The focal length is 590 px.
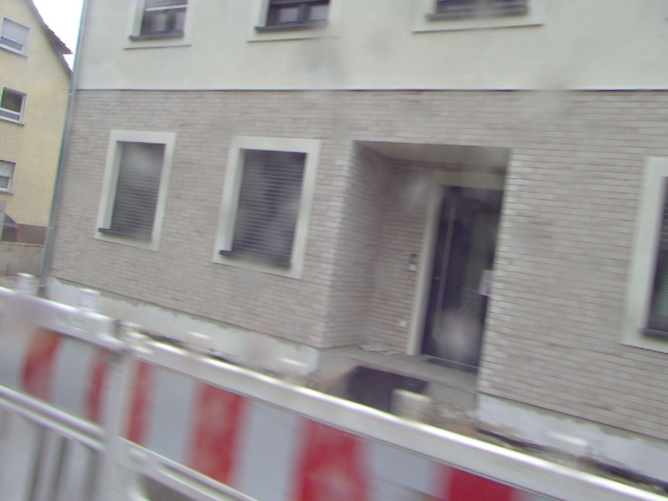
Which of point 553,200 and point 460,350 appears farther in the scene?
point 460,350

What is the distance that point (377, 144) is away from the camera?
686 centimetres

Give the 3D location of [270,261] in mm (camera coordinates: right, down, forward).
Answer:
(-790, 129, 7506)

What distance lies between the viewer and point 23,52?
25.5 m

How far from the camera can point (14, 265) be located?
12658 millimetres

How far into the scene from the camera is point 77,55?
9.58 m

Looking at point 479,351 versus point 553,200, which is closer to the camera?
point 553,200

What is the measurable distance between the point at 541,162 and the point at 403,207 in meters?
2.28

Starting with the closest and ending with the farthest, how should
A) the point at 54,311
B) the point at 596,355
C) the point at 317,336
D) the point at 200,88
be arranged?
the point at 596,355 → the point at 317,336 → the point at 200,88 → the point at 54,311

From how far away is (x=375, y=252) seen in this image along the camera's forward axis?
7.73 m

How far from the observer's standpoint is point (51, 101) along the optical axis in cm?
2663

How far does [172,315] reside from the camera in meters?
8.26

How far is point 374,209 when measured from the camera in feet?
24.8

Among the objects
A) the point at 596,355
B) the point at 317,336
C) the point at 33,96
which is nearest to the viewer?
the point at 596,355

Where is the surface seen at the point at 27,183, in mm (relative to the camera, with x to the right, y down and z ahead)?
(-13339, -2801, 26193)

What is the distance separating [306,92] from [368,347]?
3.17 meters

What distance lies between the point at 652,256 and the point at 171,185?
6.12m

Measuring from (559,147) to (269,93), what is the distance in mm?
3712

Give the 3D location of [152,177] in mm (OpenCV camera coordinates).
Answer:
(-2671, -1045, 8837)

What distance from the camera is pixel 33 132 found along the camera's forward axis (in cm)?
2615

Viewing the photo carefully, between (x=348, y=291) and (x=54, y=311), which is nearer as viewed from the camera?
(x=348, y=291)

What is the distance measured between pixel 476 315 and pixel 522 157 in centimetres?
221

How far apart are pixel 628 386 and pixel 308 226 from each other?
378 centimetres
